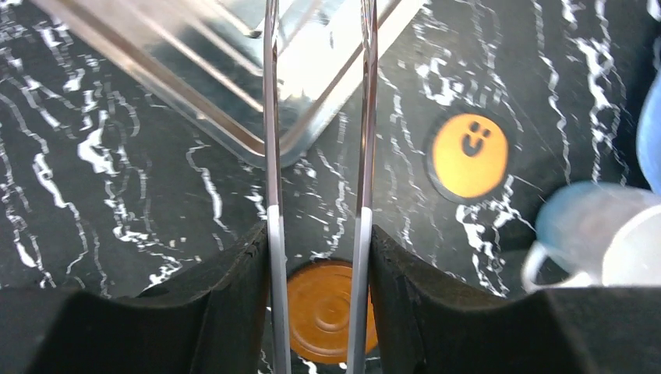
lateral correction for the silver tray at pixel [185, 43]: left
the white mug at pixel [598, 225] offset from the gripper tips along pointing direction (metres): 0.06
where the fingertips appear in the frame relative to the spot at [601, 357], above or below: above
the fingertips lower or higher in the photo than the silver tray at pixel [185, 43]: lower
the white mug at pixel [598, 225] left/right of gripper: right
